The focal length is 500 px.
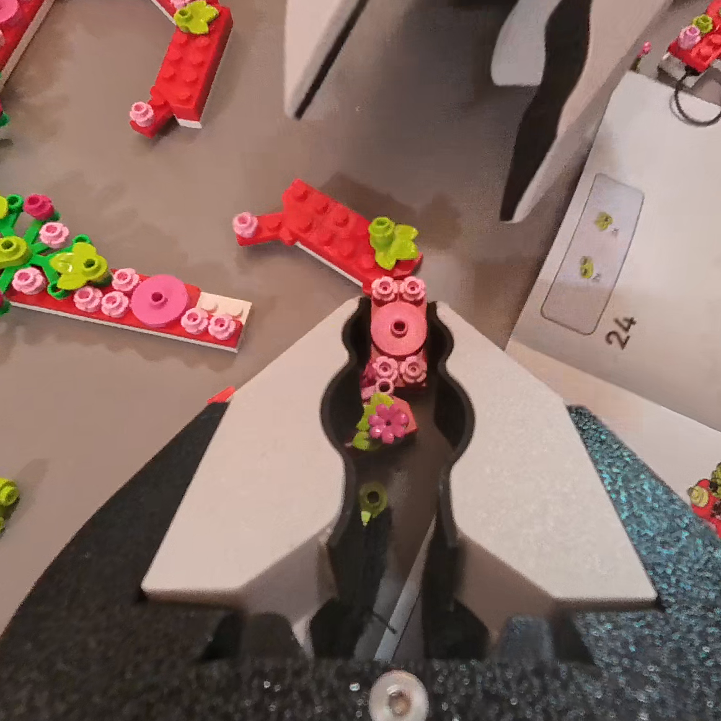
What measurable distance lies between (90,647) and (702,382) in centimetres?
16.0

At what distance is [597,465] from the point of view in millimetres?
80

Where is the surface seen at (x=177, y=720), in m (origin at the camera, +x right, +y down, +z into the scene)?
(-0.017, 0.035, 0.050)

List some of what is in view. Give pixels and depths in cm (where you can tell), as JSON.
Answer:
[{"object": "cord", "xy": [679, 107]}, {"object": "red lego strip", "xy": [398, 335], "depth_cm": 13.8}, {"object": "open instruction booklet", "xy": [700, 277], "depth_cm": 15.2}]

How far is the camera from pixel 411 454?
14.4 centimetres

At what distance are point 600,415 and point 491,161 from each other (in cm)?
9.6

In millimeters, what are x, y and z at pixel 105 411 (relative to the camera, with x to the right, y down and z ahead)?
(-72, 15, 151)

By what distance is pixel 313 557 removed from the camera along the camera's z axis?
0.069 meters

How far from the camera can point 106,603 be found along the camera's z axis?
2.55 inches

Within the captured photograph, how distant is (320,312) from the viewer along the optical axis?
0.520ft

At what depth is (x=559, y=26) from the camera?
0.120m

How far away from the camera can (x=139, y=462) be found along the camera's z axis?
146mm

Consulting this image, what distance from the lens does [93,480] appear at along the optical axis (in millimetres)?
145
